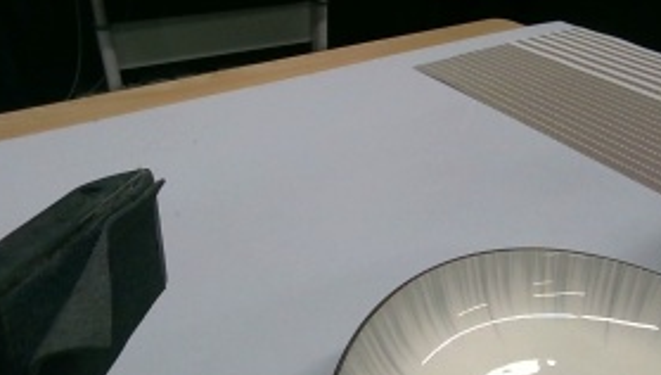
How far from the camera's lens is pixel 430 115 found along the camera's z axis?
0.44m

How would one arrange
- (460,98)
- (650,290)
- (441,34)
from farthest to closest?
1. (441,34)
2. (460,98)
3. (650,290)

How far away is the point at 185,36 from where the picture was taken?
1.73 meters

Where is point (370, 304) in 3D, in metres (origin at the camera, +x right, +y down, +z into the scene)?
(0.021, 0.059, 0.262)

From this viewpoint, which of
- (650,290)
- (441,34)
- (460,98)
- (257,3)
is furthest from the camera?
(257,3)

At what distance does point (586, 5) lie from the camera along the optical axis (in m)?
1.09

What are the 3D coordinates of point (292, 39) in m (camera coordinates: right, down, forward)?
(-0.139, -0.553, 1.908)

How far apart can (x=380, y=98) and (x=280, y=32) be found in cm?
150.6

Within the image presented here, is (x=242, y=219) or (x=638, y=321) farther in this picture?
(x=242, y=219)

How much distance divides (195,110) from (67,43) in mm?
1412

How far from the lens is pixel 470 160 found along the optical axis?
37.8 centimetres

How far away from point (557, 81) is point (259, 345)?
40.7 cm

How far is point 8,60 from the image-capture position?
149.9 cm

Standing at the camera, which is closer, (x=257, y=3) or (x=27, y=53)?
(x=27, y=53)

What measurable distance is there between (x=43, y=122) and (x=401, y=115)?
0.30 m

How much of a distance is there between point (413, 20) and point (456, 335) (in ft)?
6.86

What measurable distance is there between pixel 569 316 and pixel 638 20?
38.85 inches

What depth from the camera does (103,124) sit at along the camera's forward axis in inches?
16.61

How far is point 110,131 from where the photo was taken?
411mm

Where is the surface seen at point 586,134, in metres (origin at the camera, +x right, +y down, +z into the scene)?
(0.212, -0.044, 0.410)

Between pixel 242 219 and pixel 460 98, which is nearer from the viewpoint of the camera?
pixel 242 219

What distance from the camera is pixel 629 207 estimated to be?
330 mm

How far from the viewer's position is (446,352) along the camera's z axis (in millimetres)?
217
